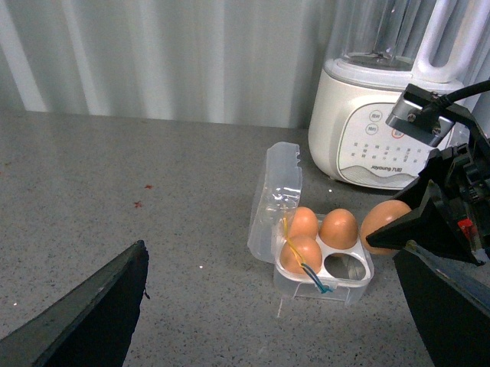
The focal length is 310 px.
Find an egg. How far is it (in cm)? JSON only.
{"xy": [339, 229], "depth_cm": 32.2}
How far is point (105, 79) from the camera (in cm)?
68.0
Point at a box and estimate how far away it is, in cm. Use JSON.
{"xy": [347, 269], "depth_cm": 31.4}
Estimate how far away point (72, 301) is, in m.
0.070
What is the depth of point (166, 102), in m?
0.699
